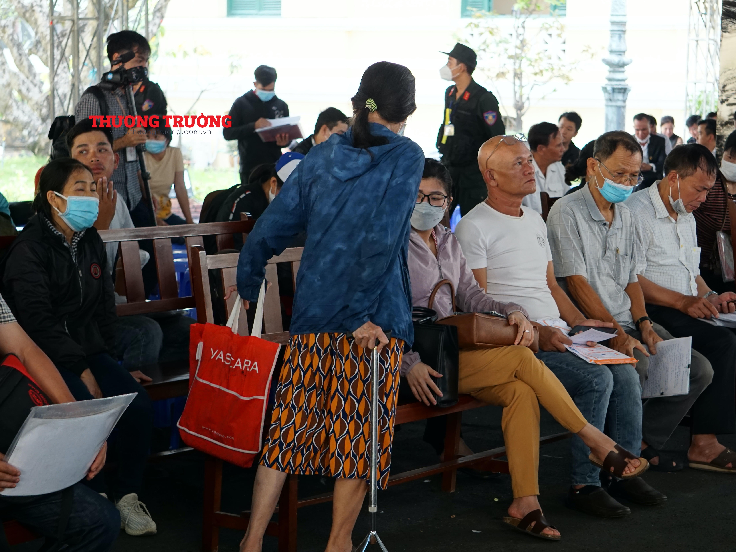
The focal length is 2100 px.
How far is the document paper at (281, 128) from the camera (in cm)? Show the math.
Edges: (255, 132), (299, 127)
Real span ≈ 30.9 cm
Apparent span = √((299 - 255)² + (132 - 127)²) = 44 px
Distance = focal length · real span / apparent span = 2100 · 30.9 / 44 = 1474.8 cm
